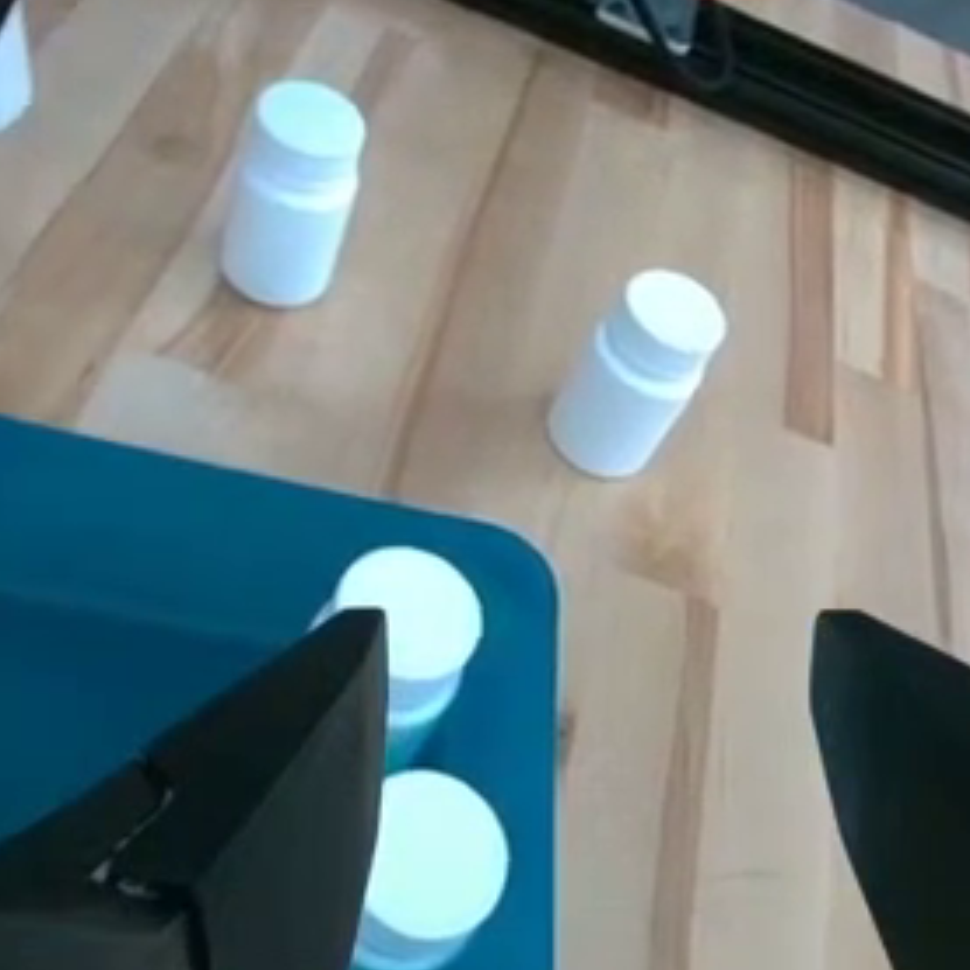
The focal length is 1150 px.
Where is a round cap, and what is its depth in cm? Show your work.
Pixel: (442, 849)
Opposite edges: (425, 962), (453, 778)
Size in the image = √((453 - 425)² + (962 - 778)²) = 186 px
Real size ≈ 3.7 cm
Distance = focal length · real size / size in the image = 1150 · 3.7 / 186 = 22.9 cm
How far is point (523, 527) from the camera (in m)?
0.390
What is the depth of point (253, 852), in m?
0.062
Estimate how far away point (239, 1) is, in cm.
51.1
